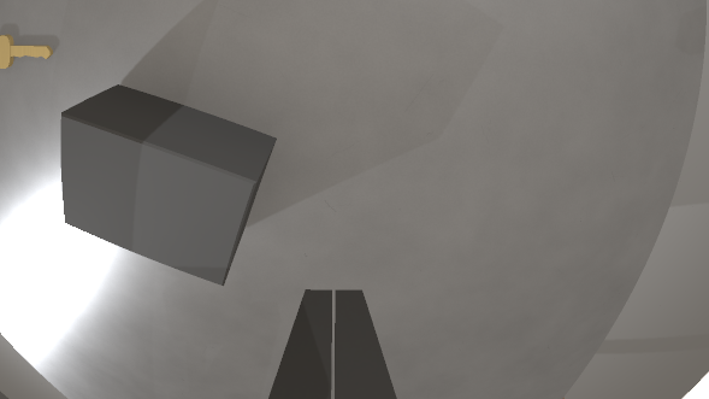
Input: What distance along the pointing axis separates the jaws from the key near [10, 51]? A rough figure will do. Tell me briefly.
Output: The key near [10, 51] is 8 cm ahead.
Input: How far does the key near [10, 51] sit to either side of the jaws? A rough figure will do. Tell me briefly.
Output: Probably 17 cm left.
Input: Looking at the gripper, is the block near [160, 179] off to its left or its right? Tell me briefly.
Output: left
